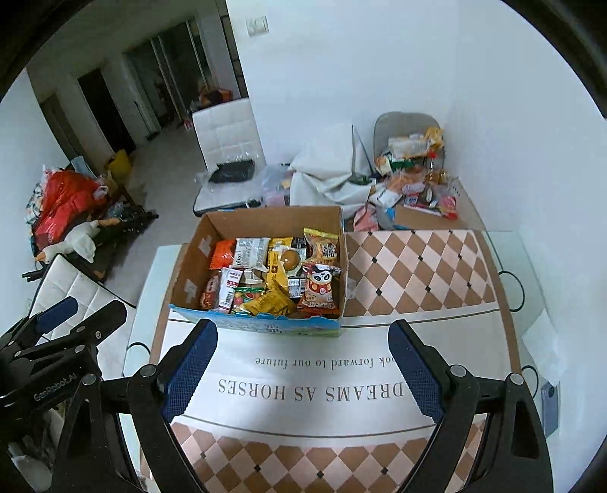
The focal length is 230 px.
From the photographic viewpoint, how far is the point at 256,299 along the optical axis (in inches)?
17.06

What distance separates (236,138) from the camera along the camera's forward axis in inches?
47.62

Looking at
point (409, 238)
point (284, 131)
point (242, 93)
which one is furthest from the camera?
point (242, 93)

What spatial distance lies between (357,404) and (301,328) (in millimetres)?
178

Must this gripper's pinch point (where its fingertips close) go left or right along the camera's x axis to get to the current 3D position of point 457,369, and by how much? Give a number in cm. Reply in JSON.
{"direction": "right", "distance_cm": 5.9}

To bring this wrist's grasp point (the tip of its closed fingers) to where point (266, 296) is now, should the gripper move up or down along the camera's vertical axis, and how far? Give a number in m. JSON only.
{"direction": "down", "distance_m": 0.037}

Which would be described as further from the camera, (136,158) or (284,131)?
(136,158)

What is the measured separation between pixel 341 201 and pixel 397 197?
0.255 meters

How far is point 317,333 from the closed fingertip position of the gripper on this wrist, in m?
0.307

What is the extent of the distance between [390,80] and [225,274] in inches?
40.32

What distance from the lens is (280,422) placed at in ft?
1.145

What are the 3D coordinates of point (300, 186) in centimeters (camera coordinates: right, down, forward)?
(-0.5, -31.1, 100.0)

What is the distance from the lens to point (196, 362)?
87 millimetres

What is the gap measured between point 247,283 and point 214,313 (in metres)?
0.146

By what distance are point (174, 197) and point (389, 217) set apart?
1943 millimetres

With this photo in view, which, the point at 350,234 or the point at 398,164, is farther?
the point at 398,164

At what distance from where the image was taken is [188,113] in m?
3.001

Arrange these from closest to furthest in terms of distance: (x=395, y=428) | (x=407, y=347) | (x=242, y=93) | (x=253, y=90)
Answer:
(x=407, y=347) → (x=395, y=428) → (x=253, y=90) → (x=242, y=93)

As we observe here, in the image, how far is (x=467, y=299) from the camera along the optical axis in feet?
1.400

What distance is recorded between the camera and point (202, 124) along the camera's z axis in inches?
44.19

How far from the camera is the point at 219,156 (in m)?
1.279

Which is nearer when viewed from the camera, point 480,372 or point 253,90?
point 480,372

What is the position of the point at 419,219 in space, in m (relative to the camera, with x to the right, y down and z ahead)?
(0.496, -0.159, 0.888)

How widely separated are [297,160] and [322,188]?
0.196 meters

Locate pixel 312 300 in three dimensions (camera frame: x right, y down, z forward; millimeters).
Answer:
(20, 80, 433)

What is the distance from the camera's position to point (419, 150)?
0.856m

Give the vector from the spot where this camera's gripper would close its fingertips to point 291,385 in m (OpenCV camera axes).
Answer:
(-0.020, 0.202, 0.260)
